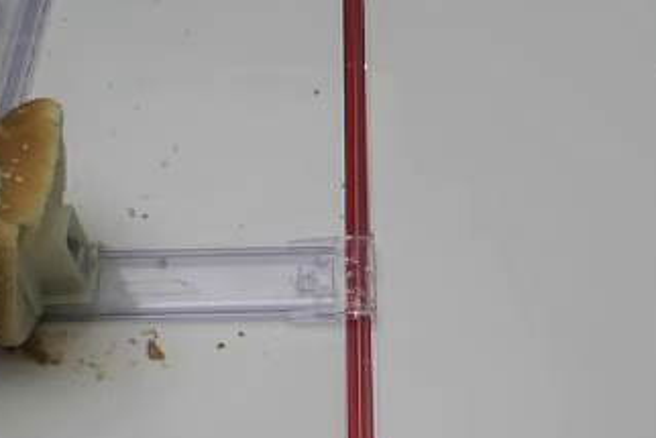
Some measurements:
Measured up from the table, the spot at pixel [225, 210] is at 0 mm.
